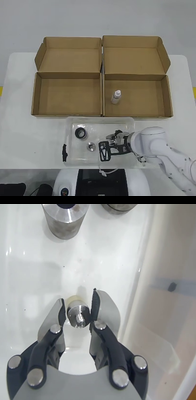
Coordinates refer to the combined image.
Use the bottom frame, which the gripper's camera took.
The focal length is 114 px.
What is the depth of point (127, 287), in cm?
16.2
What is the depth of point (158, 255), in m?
0.132
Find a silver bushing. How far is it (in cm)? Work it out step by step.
Position in the image: (64, 209)
Endpoints: (43, 209), (88, 209)
Span in the image = 88 - 43 = 45 px
Actual span ~ 3.4 cm
Distance = focal length * actual span / span in the image = 114 * 3.4 / 45 = 8.6 cm
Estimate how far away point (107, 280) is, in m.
0.155
